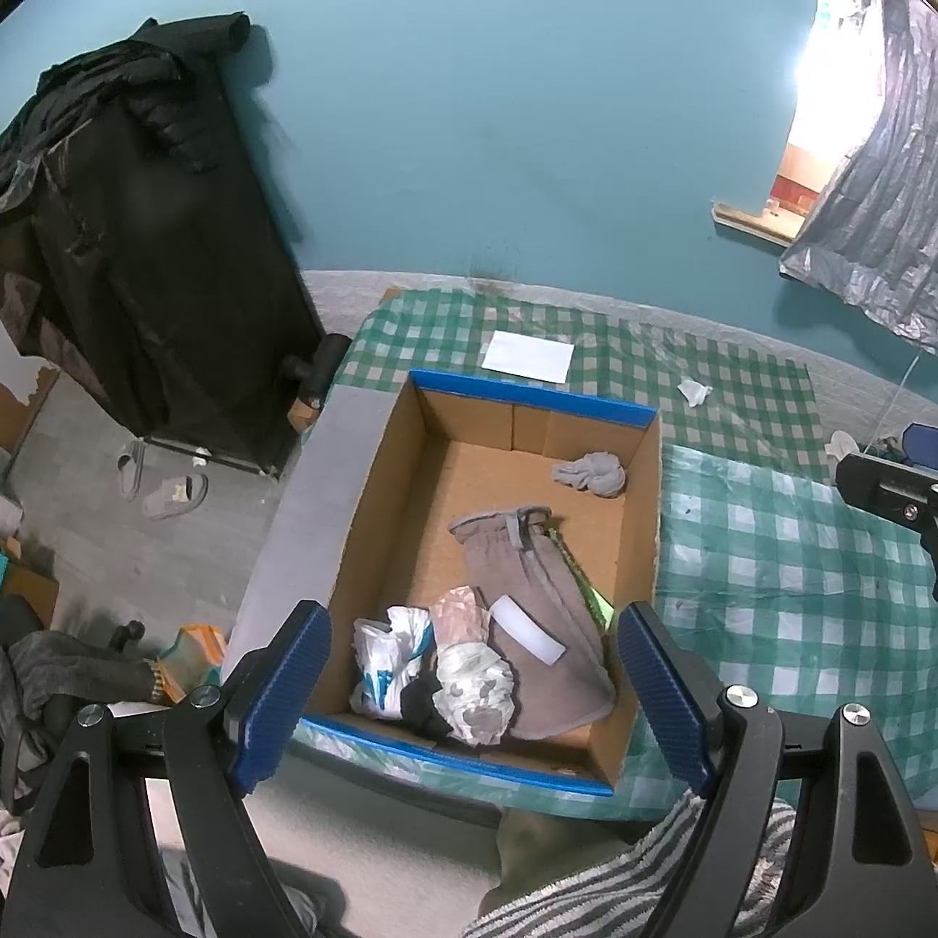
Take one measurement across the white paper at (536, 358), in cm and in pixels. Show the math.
True span ≈ 20.2 cm
Endpoints: (483, 348), (570, 365)
Span in the image = √((570 − 483)² + (365 − 348)²) = 89 px
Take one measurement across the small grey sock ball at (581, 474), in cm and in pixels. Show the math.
True span ≈ 7.6 cm
Endpoints: (551, 474), (626, 474)
Span in the image = 626 − 551 = 75 px
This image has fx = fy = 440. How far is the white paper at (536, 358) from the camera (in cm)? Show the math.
Depth = focal length × true span / span in the image = 440 × 20.2 / 89 = 99.9 cm
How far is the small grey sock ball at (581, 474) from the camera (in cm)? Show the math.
Depth = focal length × true span / span in the image = 440 × 7.6 / 75 = 44.6 cm
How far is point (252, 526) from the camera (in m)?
1.22
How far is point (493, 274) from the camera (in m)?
0.99
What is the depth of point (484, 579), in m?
0.35
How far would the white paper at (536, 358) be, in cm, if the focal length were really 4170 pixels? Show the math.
Depth = focal length × true span / span in the image = 4170 × 20.2 / 89 = 946.4 cm
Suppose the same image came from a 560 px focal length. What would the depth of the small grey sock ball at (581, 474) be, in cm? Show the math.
Depth = focal length × true span / span in the image = 560 × 7.6 / 75 = 56.7 cm
